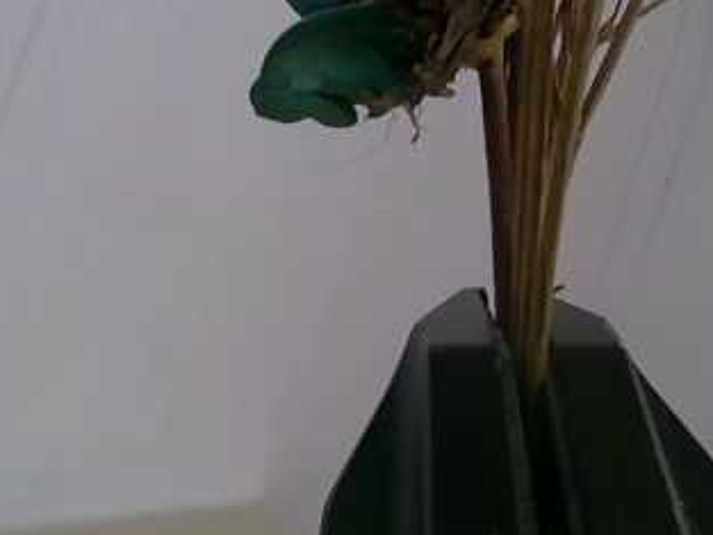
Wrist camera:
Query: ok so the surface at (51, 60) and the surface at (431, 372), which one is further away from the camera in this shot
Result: The surface at (51, 60).
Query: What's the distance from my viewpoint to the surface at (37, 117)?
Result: Roughly 57.1 centimeters.
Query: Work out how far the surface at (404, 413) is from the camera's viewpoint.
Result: Roughly 7.2 centimeters.
